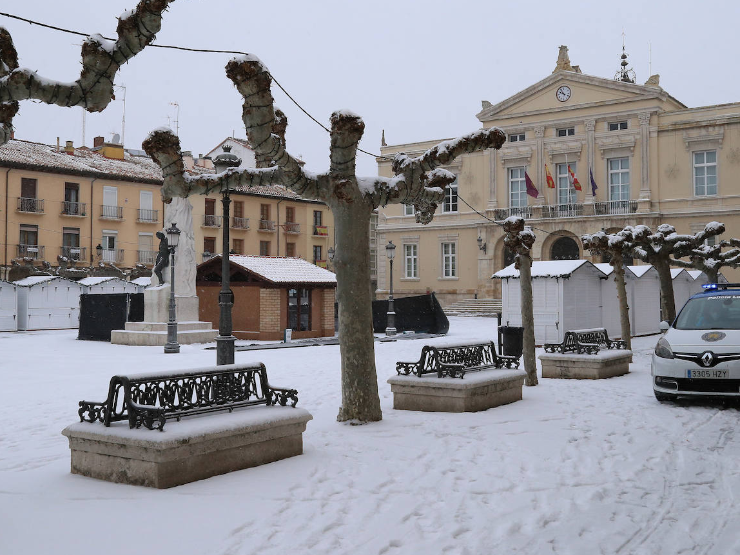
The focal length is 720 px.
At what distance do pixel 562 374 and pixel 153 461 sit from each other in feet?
30.0

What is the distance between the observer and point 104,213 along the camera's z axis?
46.3 m

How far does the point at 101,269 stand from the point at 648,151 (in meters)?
33.8

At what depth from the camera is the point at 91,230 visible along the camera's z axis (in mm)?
45687

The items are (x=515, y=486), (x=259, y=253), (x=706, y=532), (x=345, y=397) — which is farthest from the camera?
(x=259, y=253)

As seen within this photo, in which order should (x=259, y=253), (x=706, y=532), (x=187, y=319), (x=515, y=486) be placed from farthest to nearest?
(x=259, y=253) > (x=187, y=319) > (x=515, y=486) > (x=706, y=532)

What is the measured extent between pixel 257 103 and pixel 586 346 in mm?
8697

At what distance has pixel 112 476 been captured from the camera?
229 inches

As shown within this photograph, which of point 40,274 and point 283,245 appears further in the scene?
point 283,245

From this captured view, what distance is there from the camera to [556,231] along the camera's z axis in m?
45.2

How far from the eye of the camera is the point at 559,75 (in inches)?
1755

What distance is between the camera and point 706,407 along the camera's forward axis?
31.5 feet

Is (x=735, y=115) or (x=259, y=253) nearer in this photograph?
(x=735, y=115)

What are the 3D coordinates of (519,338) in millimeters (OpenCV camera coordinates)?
(3587, 1465, 17183)

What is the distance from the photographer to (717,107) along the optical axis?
40462 millimetres

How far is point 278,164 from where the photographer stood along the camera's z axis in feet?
26.8

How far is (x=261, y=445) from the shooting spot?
6.41 metres

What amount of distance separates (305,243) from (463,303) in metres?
16.0

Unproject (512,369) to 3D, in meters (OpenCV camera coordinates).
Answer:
(2.06, 1.33, 10.38)

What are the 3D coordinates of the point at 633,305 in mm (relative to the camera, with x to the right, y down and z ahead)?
(9004, 967, 24427)

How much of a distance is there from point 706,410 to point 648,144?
36.4m

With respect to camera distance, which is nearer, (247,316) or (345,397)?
(345,397)

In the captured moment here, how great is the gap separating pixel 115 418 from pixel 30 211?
40860 mm
